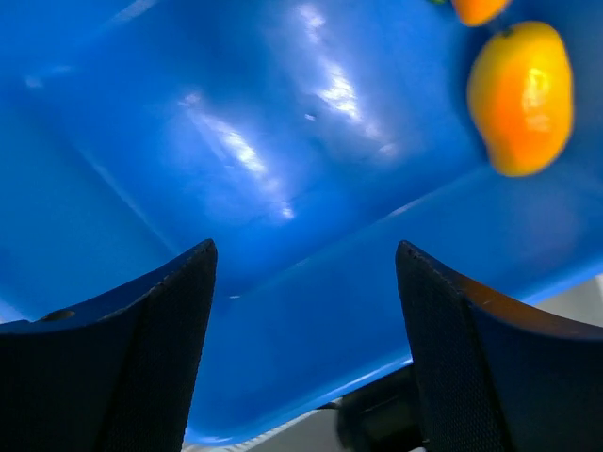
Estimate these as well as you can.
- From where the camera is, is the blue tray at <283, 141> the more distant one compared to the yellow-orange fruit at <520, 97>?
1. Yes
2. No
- 1
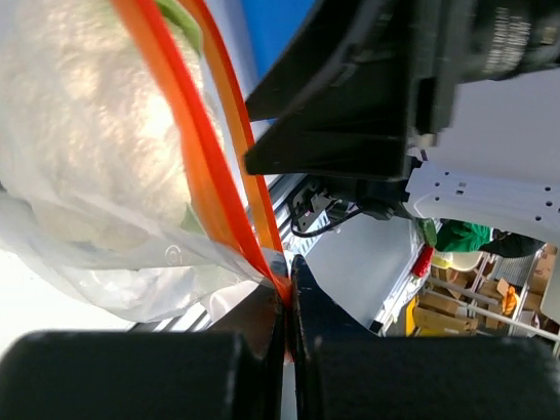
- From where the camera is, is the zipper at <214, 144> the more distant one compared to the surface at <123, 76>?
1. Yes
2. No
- 2
